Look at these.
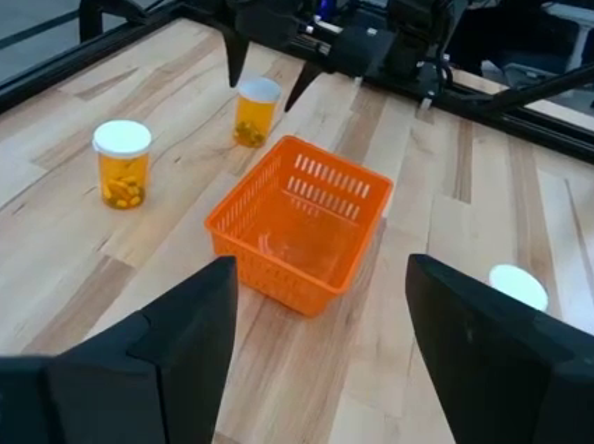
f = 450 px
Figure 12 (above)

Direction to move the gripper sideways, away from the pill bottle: right.
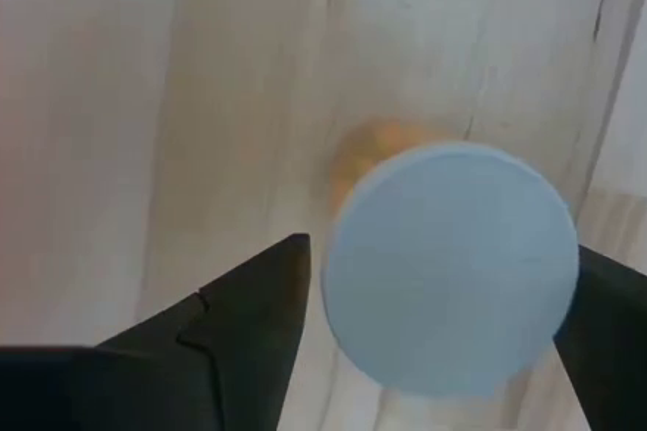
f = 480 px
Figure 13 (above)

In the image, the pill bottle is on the right.
